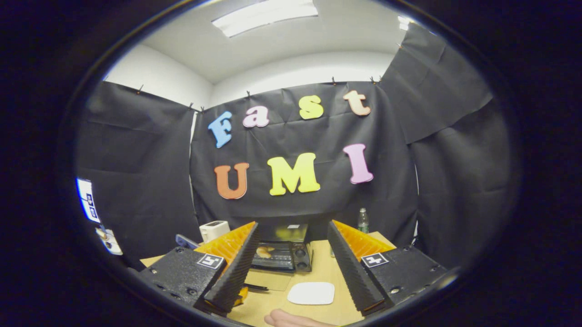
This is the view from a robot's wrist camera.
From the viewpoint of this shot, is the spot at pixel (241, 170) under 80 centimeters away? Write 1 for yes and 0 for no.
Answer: 0
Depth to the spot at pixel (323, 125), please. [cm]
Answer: 110.3 centimeters.
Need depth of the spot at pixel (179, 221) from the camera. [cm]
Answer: 84.2 centimeters, roughly.
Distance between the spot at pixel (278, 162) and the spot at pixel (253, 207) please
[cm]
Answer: I get 42.1 centimeters.
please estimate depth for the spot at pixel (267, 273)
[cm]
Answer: Its depth is about 45.9 centimeters.
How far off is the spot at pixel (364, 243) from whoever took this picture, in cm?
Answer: I'd say 9.8 centimeters.
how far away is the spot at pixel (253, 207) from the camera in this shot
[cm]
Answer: Looks like 100.7 centimeters.
